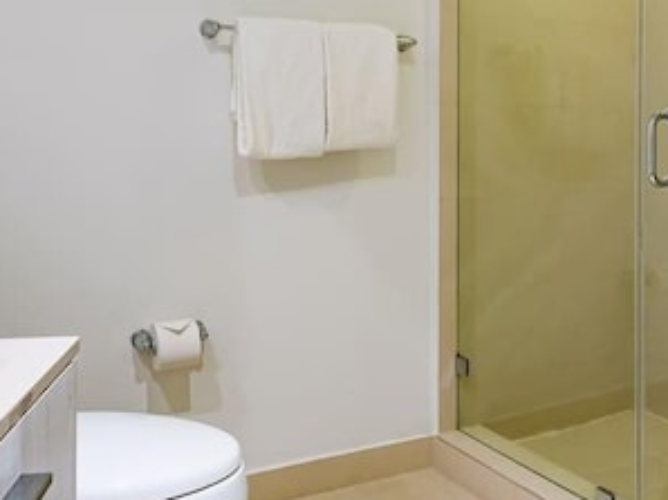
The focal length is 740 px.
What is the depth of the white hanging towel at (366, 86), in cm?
208.8
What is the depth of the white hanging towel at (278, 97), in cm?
196.7
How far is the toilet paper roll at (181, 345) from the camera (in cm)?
186.5
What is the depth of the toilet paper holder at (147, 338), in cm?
189.3
